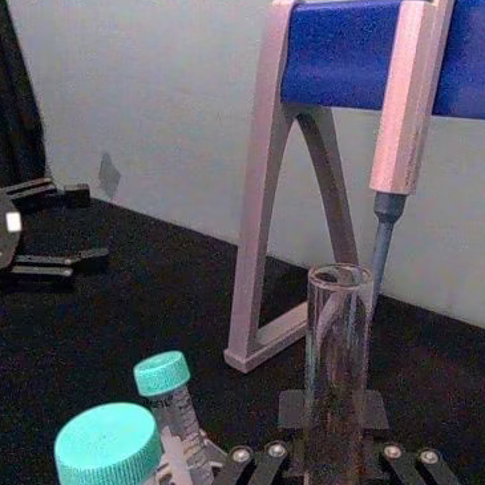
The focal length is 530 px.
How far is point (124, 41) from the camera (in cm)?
68.2
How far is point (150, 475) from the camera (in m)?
0.181
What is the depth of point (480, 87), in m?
0.278
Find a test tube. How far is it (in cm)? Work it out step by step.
Location: (346, 299)
Edges: (305, 386), (364, 388)
Size in the image = √((364 − 305)² + (388 − 386)²) = 59 px
Physical size ≈ 1.5 cm
Distance from the camera = focal length × physical size ÷ size in the image = 530 × 1.5 ÷ 59 = 13.5 cm
